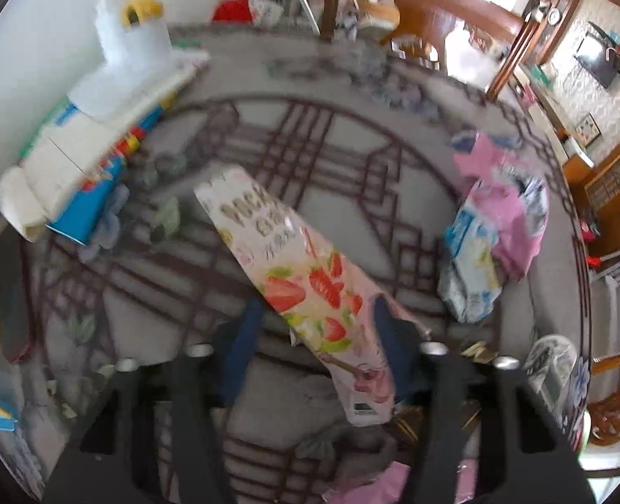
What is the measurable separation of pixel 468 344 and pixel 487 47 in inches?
193.89

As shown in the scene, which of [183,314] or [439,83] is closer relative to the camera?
[183,314]

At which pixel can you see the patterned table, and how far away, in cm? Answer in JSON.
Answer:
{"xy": [341, 159], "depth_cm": 22.1}

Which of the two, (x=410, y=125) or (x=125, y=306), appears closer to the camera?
(x=125, y=306)

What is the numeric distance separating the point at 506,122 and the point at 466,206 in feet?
1.038

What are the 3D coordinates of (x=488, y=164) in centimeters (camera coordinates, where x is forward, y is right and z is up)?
(15.5, 13.6, 6.5)

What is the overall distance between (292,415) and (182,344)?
0.281ft

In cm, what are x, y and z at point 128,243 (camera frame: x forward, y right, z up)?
(17.3, -14.7, 0.4)

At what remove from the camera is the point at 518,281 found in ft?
0.630

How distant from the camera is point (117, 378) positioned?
0.057 meters

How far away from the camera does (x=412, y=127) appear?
0.827 ft

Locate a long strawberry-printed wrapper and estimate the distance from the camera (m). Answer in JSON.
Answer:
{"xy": [302, 281], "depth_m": 0.126}

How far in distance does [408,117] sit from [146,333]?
33.4cm

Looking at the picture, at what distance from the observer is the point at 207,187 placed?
134mm

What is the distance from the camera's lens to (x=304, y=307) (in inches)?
4.72

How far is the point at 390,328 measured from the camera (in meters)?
0.091

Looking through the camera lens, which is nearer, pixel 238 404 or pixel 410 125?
pixel 238 404

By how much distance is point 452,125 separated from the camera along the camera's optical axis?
26.7 cm

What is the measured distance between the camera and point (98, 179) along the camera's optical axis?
0.171m
